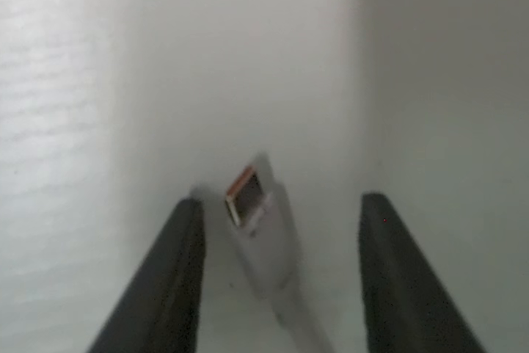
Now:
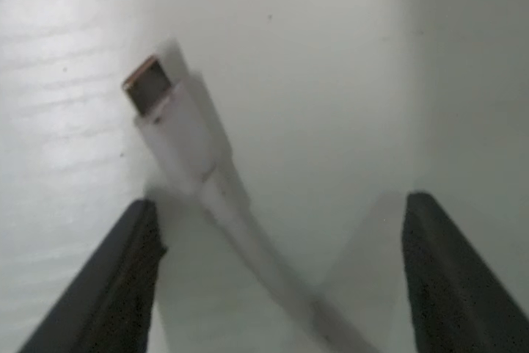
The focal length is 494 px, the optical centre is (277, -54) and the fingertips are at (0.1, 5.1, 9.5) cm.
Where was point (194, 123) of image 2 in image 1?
[278, 234]
